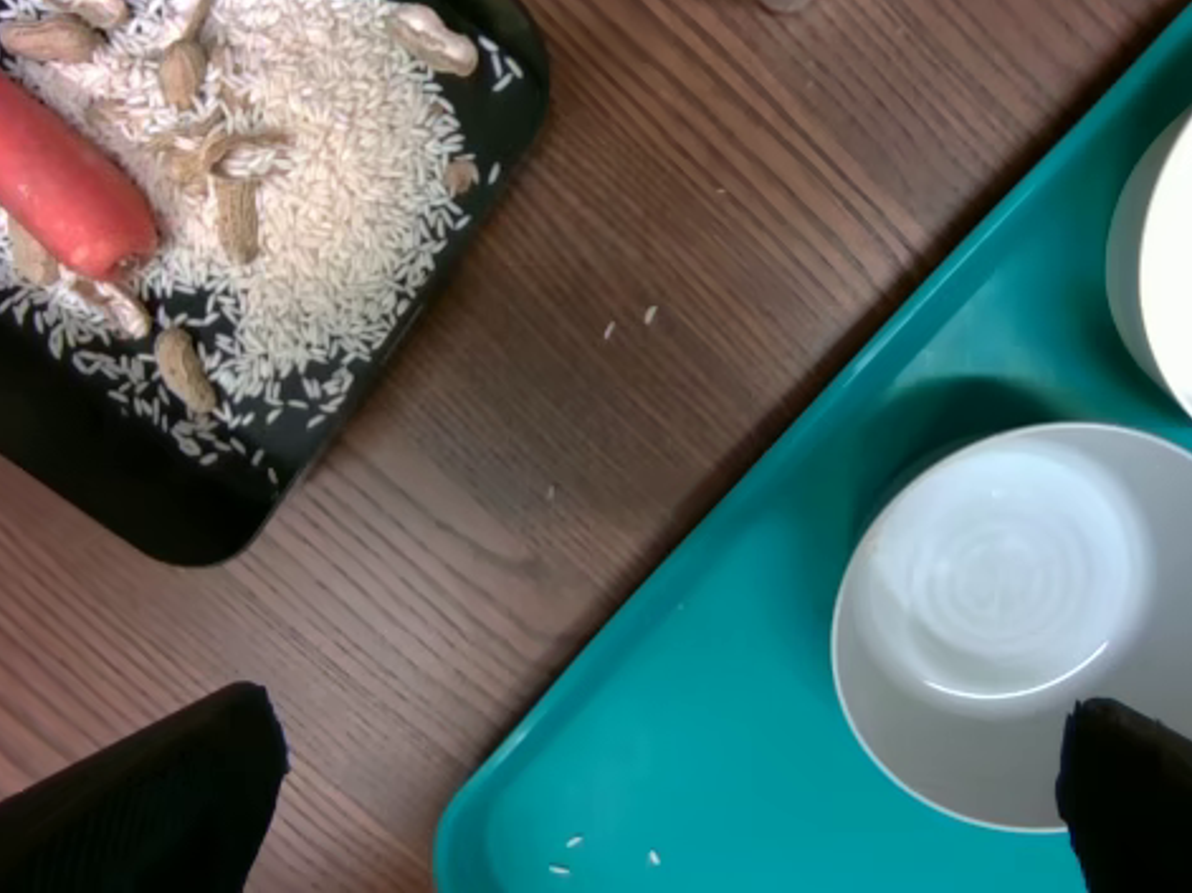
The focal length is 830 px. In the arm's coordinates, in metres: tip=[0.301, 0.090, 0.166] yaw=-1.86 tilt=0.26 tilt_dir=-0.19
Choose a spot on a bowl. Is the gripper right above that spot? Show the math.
Bowl: pixel (1061, 575)
Where the gripper would land: (684, 436)
Error right in the image ≈ 0.121 m
Error up in the image ≈ -0.041 m
Image right, in the arm's axes = (cos(yaw), sin(yaw)) = (cos(-1.86), sin(-1.86)) = (-0.285, -0.958)
Image up, in the arm's axes = (-sin(yaw), cos(yaw)) = (0.958, -0.285)
Move = error right × image right + error up × image up = 0.121 × (-0.285, -0.958) + (-0.041) × (0.958, -0.285) = (-0.074, -0.104) m
New position = tip + move = (0.301, 0.090) + (-0.074, -0.104) = (0.227, -0.014) m
Distance to move = √((-0.074)² + (-0.104)²) = 0.128 m
Lined up (within 0.02 m)? 0.128 ≥ 0.02, so no
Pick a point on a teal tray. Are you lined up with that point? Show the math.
Teal tray: pixel (684, 757)
Where the gripper would land: (684, 436)
Error right in the image ≈ 0.002 m
Error up in the image ≈ -0.114 m
Image right, in the arm's axes = (cos(yaw), sin(yaw)) = (cos(-1.86), sin(-1.86)) = (-0.285, -0.958)
Image up, in the arm's axes = (-sin(yaw), cos(yaw)) = (0.958, -0.285)
Move = error right × image right + error up × image up = 0.002 × (-0.285, -0.958) + (-0.114) × (0.958, -0.285) = (-0.110, 0.031) m
New position = tip + move = (0.301, 0.090) + (-0.110, 0.031) = (0.191, 0.121) m
Distance to move = √((-0.110)² + 0.031²) = 0.114 m
Lined up (within 0.02 m)? 0.114 ≥ 0.02, so no
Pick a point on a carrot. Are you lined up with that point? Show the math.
Carrot: pixel (59, 185)
Where the gripper would land: (684, 436)
Error right in the image ≈ -0.174 m
Error up in the image ≈ 0.073 m
Image right, in the arm's axes = (cos(yaw), sin(yaw)) = (cos(-1.86), sin(-1.86)) = (-0.285, -0.958)
Image up, in the arm's axes = (-sin(yaw), cos(yaw)) = (0.958, -0.285)
Move = error right × image right + error up × image up = -0.174 × (-0.285, -0.958) + 0.073 × (0.958, -0.285) = (0.120, 0.146) m
New position = tip + move = (0.301, 0.090) + (0.120, 0.146) = (0.421, 0.236) m
Distance to move = √(0.120² + 0.146²) = 0.189 m
Lined up (within 0.02 m)? 0.189 ≥ 0.02, so no
